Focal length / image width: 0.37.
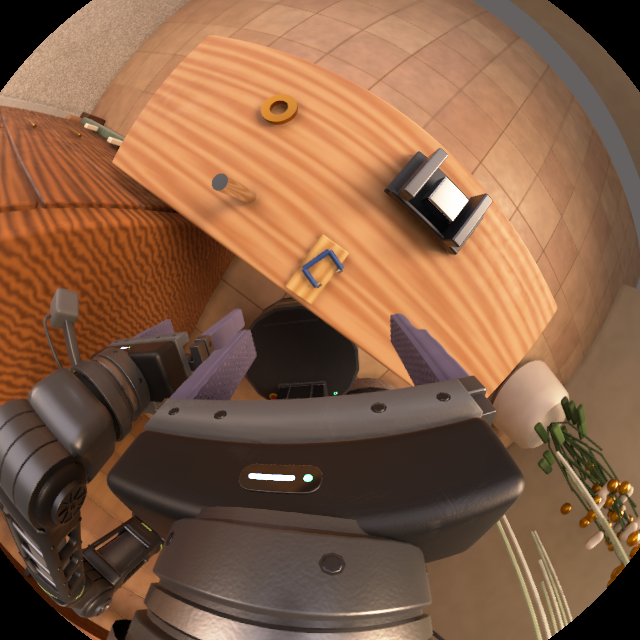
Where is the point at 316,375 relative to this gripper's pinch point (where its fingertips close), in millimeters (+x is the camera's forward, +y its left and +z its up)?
(947, 17, -257)

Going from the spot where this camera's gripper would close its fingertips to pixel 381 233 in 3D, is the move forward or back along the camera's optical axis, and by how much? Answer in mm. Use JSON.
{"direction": "forward", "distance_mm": 216}

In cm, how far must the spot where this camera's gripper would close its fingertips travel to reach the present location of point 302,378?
99.9

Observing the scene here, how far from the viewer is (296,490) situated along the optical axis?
4.0 centimetres

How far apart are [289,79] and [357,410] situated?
56.9 cm

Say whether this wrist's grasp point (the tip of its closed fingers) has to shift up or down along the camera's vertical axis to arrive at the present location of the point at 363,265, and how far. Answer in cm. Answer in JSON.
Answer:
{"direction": "up", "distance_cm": 11.3}

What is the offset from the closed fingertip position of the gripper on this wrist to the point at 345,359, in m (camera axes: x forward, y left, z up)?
(0.912, -0.119, -0.172)

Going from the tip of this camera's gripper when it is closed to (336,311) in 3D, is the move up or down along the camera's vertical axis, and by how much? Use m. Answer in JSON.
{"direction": "up", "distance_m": 0.029}

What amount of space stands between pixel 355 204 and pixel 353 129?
155 millimetres

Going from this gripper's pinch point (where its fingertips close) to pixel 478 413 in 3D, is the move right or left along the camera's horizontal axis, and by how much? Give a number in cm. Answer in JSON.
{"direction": "right", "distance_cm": 4.4}

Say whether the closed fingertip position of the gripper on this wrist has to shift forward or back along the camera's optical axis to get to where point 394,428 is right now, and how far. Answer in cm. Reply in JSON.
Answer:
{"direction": "back", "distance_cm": 13.0}

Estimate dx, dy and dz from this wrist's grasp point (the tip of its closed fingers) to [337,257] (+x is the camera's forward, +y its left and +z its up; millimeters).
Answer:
(227, -31, 125)

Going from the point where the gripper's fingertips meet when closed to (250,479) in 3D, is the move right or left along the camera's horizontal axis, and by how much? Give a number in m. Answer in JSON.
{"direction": "left", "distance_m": 0.016}

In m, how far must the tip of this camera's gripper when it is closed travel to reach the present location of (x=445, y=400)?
0.130

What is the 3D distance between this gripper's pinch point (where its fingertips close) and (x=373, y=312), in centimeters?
28.5

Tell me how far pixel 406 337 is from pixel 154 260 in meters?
0.673

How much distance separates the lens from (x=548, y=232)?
102.1 cm

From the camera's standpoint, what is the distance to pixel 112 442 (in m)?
0.107

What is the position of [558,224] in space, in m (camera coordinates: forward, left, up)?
(0.987, -1.734, 0.694)

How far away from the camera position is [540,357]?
132.0 cm
